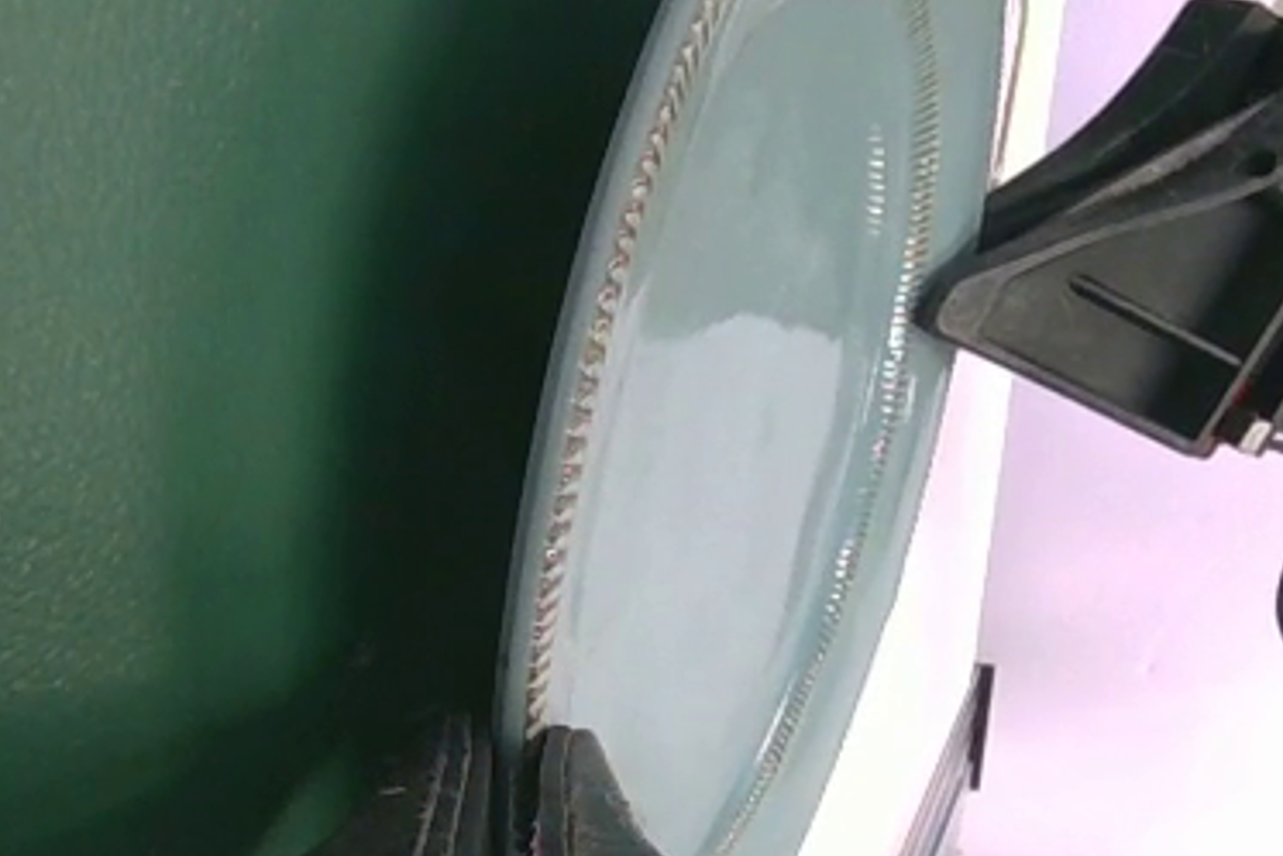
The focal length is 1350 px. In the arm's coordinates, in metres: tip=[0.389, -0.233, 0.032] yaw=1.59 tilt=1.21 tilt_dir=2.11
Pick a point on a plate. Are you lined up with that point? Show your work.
Plate: at (727, 465)
Where the gripper would land if lowered vertically: (357, 702)
Error right in the image ~ 0.103 m
Error up in the image ~ 0.001 m
Image right, in the arm's axes = (cos(yaw), sin(yaw)) = (cos(1.59), sin(1.59)) = (-0.019, 1.000)
Image up, in the arm's axes = (-sin(yaw), cos(yaw)) = (-1.000, -0.019)
Move = error right * image right + error up * image up = 0.103 * (-0.019, 1.000) + 0.001 * (-1.000, -0.019) = (-0.003, 0.103) m
Target = tip + move = (0.389, -0.233) + (-0.003, 0.103) = (0.386, -0.130) m
Length of the move = sqrt((-0.003)**2 + 0.103**2) = 0.103 m
Lined up (within 0.02 m)? 0.103 >= 0.02, so no
